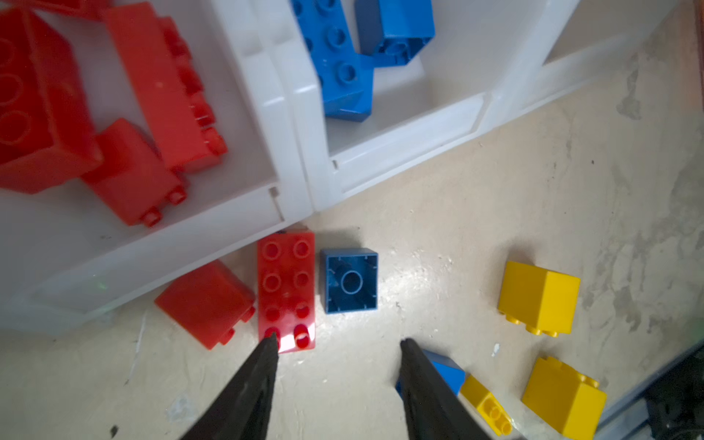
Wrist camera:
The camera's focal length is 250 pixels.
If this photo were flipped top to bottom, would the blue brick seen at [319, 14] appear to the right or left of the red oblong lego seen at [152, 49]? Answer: right
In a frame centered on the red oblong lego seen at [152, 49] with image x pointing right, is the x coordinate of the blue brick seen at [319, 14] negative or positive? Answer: positive
